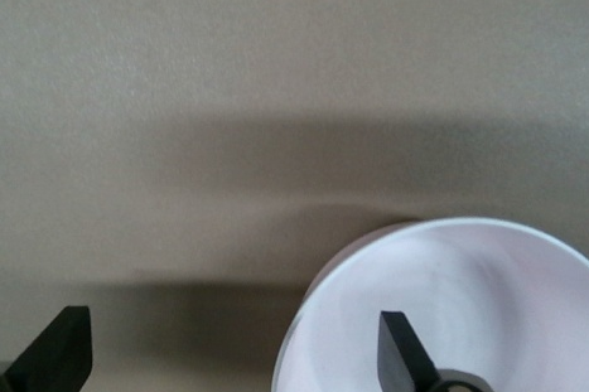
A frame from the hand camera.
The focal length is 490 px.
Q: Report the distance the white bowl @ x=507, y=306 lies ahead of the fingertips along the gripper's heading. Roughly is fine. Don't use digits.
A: three centimetres
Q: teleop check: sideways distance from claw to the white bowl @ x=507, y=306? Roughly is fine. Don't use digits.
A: eleven centimetres to the right
